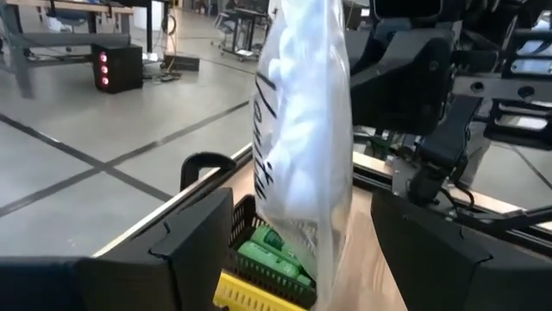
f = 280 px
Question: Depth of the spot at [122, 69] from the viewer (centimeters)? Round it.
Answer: About 317 centimeters.

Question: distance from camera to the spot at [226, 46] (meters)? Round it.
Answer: Somewhere near 5.68 meters.

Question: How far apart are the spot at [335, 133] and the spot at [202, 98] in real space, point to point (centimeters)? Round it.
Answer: Looks like 369 centimeters.

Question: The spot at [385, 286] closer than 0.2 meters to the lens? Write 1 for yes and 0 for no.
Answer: 0

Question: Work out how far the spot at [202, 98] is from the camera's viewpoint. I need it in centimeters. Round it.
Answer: It's roughly 356 centimeters from the lens.

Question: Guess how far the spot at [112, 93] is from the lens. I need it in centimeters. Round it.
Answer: Roughly 316 centimeters.

